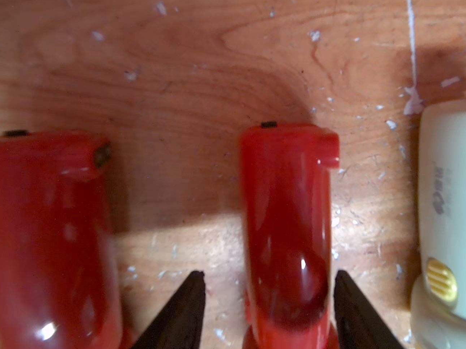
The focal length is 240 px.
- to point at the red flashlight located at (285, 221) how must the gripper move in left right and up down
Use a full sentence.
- The horizontal and vertical correction to target the red flashlight located at (285, 221) is 0.2 in right and 1.1 in up.
